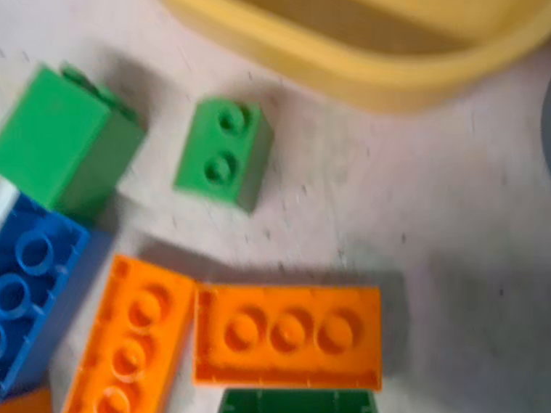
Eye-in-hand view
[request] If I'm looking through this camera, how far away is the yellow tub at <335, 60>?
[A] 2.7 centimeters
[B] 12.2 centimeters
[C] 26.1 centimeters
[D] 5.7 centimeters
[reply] B
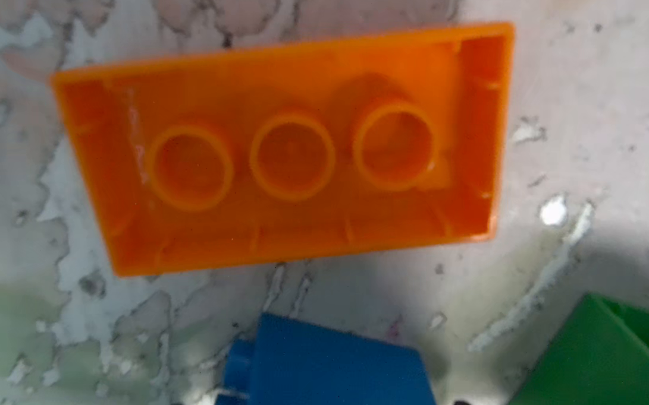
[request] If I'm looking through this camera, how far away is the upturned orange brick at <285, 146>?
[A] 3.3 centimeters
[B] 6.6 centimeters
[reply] B
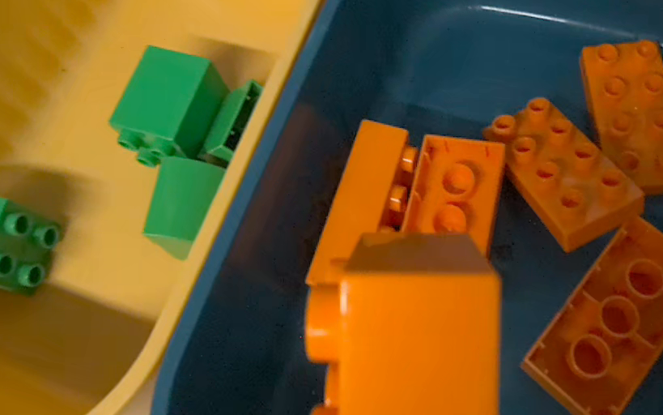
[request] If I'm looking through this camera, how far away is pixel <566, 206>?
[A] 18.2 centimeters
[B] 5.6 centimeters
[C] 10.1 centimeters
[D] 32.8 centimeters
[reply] A
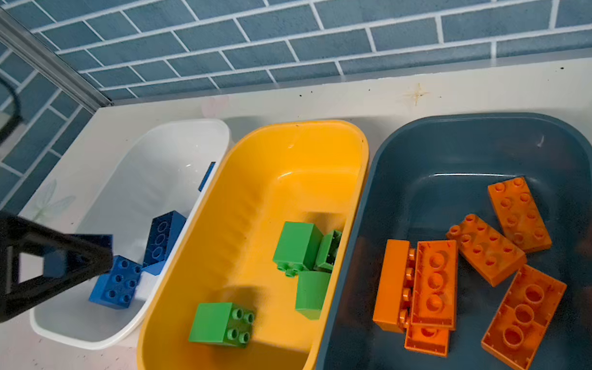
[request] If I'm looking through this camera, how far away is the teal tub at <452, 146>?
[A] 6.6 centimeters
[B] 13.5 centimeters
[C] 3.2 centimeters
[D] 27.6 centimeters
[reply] D
